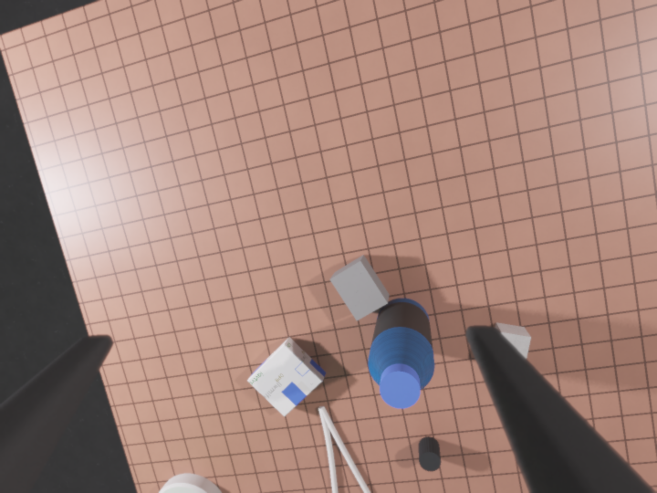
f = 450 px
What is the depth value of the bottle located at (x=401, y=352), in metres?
about 0.359 m
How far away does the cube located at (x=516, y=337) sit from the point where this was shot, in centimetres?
about 43.3 cm
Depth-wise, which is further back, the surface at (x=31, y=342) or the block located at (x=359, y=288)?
the surface at (x=31, y=342)
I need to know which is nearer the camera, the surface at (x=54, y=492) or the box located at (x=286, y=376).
the box located at (x=286, y=376)
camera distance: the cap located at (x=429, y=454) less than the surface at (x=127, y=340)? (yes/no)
yes
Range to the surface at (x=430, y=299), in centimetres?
about 46.9 cm
